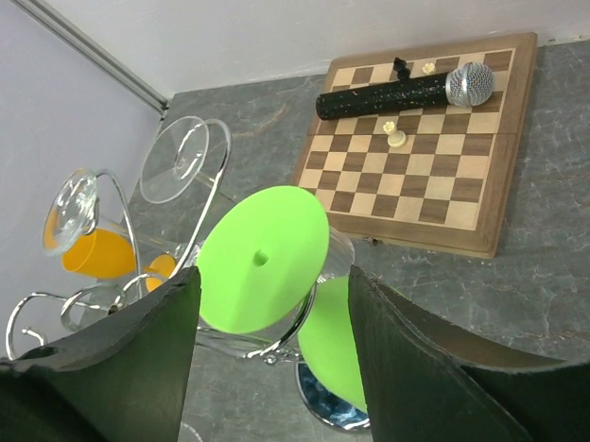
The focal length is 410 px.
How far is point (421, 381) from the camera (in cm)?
7.4
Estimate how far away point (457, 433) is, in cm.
6.3
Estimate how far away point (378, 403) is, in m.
0.106
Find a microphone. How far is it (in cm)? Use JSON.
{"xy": [460, 87], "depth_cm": 46.8}
